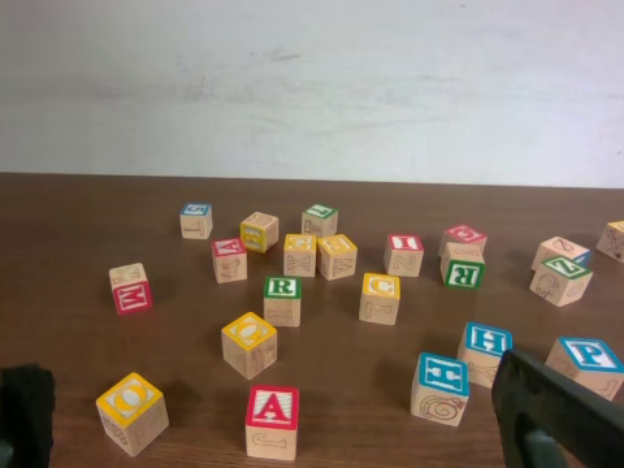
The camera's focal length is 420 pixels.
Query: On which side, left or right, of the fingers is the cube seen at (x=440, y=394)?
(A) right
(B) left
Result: (A) right
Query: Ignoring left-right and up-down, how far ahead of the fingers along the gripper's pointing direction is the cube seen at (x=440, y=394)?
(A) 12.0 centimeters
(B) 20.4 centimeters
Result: (A) 12.0 centimeters
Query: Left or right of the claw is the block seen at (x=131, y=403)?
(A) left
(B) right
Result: (A) left
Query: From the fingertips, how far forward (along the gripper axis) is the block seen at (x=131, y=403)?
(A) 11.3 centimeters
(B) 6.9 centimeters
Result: (A) 11.3 centimeters
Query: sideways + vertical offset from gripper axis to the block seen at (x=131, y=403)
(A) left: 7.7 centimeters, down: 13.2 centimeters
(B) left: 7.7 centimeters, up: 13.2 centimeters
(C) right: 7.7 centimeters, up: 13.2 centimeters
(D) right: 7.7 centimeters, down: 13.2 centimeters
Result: (A) left: 7.7 centimeters, down: 13.2 centimeters
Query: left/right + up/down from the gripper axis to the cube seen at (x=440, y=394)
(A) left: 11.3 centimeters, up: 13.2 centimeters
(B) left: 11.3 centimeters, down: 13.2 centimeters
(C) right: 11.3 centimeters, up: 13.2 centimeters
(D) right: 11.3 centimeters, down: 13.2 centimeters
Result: (D) right: 11.3 centimeters, down: 13.2 centimeters
